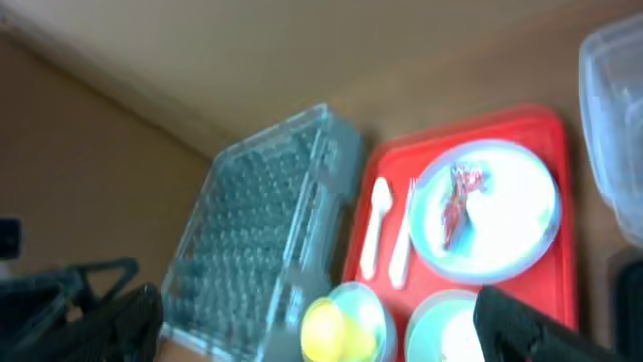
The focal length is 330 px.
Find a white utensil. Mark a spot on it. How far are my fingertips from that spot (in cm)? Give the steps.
Where the fingertips would meet: at (317, 299), depth ≈ 9.5 cm
White utensil: at (383, 196), depth ≈ 55.6 cm
Ahead = object depth - fingertip depth = 55.6 - 9.5 = 46.1 cm
Right of the fingertips ≈ 11.1 cm
Down from the fingertips ≈ -0.6 cm
Distance = sqrt(ahead^2 + right^2 + down^2) = sqrt(46.1^2 + 11.1^2 + (-0.6)^2) = 47.4 cm
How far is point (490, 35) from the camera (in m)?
0.56
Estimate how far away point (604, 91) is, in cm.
34.6
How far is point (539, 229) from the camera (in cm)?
36.8
